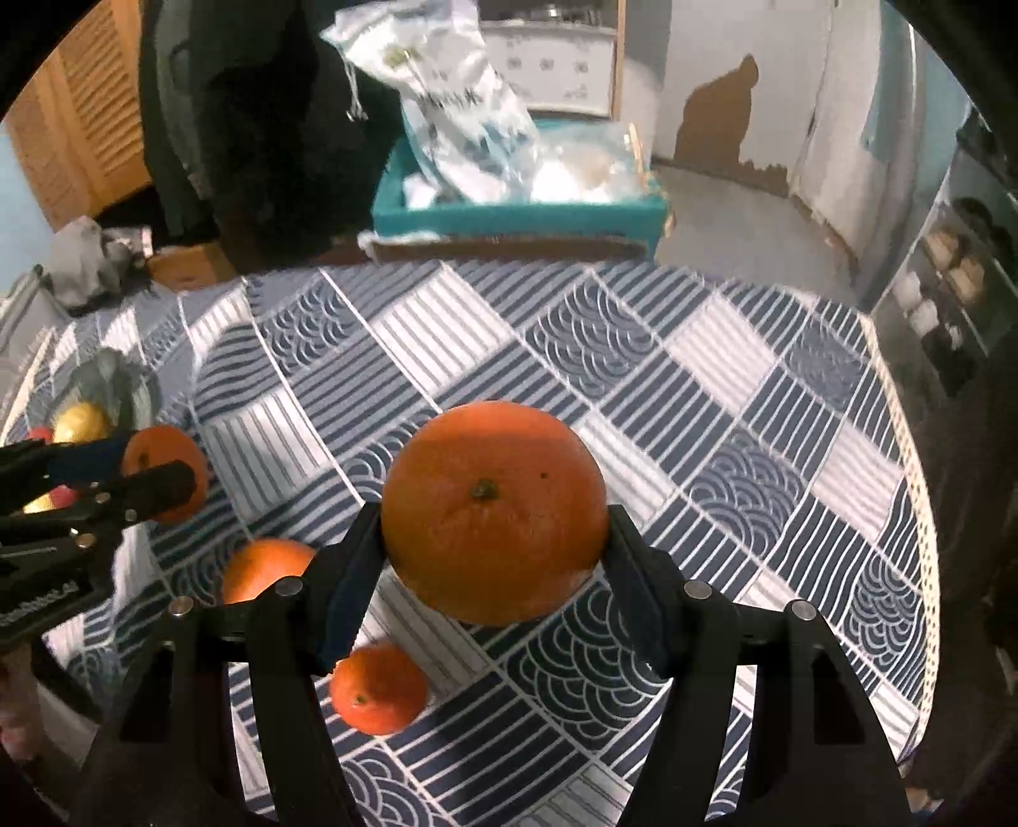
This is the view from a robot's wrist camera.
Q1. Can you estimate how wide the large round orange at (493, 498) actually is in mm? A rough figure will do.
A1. About 62 millimeters across.

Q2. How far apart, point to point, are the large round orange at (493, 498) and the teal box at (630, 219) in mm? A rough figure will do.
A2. Looks like 420 millimeters.

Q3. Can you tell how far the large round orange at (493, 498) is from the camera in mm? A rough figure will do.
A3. 94 millimeters, roughly.

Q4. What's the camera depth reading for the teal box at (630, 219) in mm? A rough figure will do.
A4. Approximately 396 millimeters.

